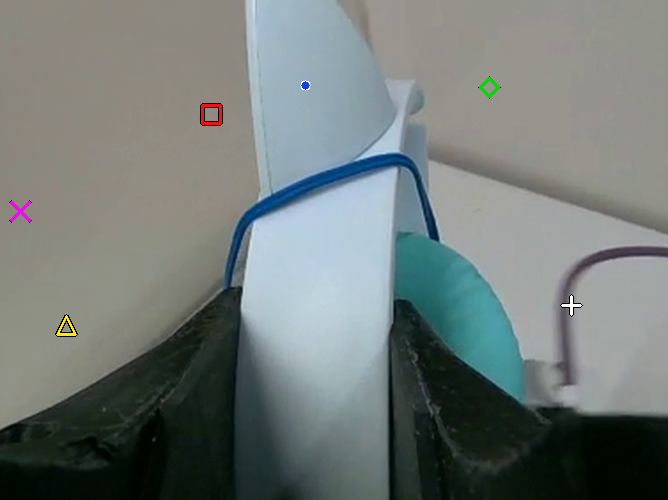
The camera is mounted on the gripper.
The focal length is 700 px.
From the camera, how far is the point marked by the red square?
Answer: I'd estimate 78.1 centimetres.
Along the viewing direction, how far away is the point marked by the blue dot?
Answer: I'd say 13.5 centimetres.
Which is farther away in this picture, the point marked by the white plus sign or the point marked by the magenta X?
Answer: The point marked by the white plus sign sits farther back.
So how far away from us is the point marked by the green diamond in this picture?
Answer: 88.2 centimetres from the camera.
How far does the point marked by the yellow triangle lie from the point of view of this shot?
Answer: The point marked by the yellow triangle sits about 73.7 centimetres away.
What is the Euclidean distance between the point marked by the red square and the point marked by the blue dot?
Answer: Roughly 67.0 centimetres.
